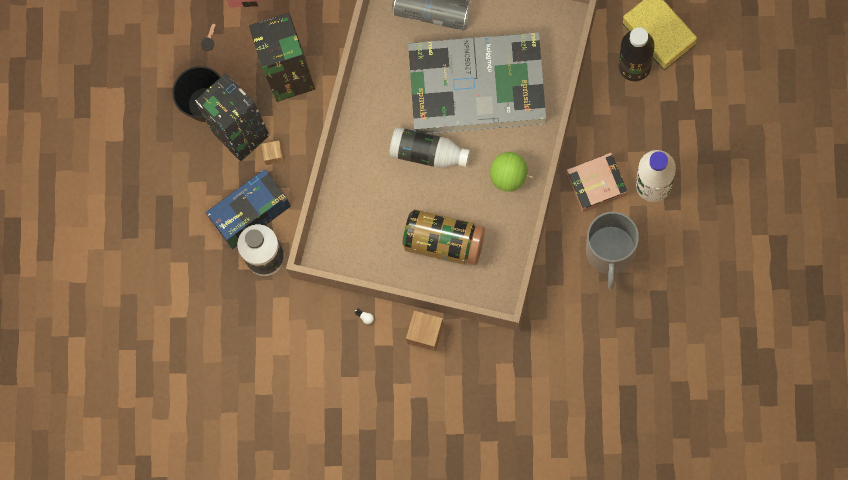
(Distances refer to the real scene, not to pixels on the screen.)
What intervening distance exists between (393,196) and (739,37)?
659 millimetres

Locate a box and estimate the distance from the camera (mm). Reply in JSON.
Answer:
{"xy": [232, 117], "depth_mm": 3545}

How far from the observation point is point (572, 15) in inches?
148.15

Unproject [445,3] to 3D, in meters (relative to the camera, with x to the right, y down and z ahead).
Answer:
(0.037, -0.407, 3.725)

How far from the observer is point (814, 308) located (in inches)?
142.99

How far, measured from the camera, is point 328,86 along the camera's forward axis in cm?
376.2

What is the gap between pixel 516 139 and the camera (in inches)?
146.45

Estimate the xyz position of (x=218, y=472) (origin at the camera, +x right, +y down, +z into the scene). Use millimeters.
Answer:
(-344, 390, 3625)

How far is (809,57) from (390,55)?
724 mm

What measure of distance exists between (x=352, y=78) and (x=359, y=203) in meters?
0.224

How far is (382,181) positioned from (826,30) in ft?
2.658

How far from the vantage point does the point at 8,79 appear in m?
3.795

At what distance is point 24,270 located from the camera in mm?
3719

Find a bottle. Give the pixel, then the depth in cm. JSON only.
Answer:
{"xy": [636, 54], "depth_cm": 360.8}

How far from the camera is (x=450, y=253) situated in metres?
3.621

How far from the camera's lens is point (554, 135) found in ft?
12.198
